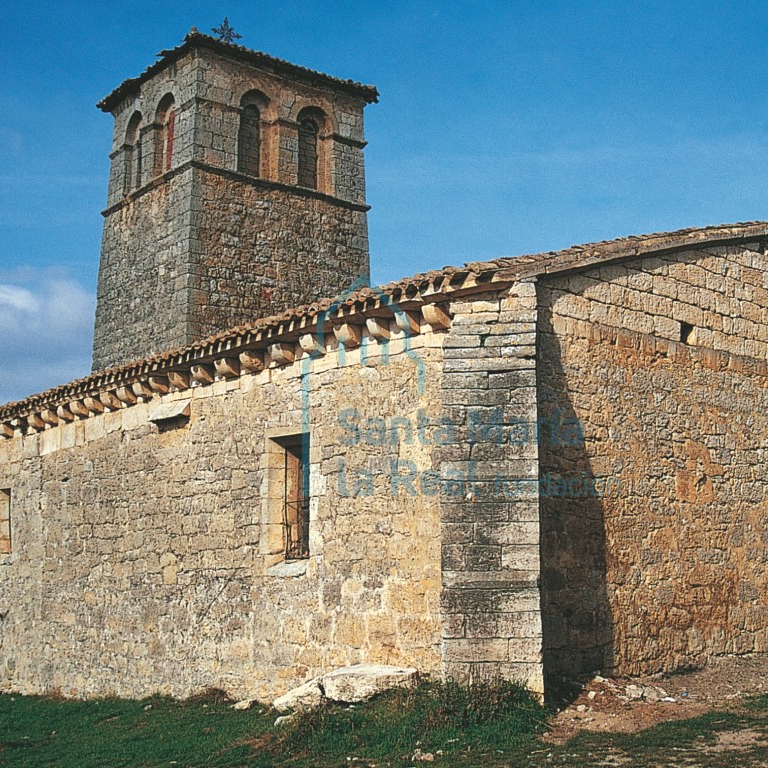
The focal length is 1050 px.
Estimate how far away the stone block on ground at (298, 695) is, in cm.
807.8
